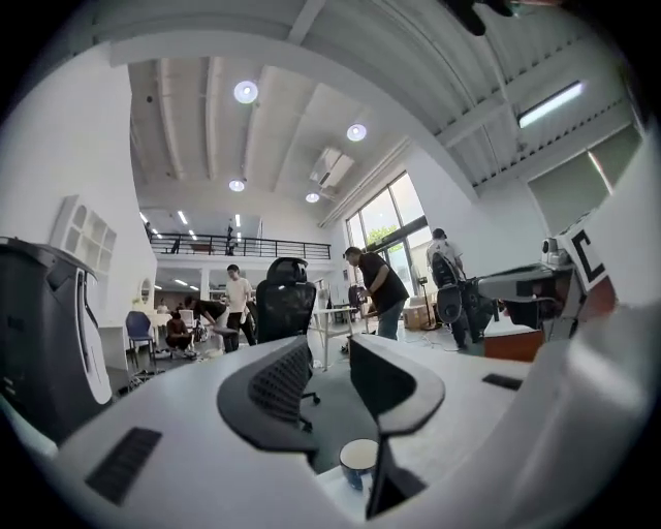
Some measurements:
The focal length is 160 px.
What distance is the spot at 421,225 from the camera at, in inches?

It's roughly 154.3 in from the lens.

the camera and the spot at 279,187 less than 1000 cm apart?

yes

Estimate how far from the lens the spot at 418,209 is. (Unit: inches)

That's 158.8 in.

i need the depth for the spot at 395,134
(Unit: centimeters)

Around 389.5 cm.

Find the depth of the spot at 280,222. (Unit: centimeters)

Maybe 643.2 cm.

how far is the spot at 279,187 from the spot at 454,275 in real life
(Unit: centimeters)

They're about 679.9 cm apart.

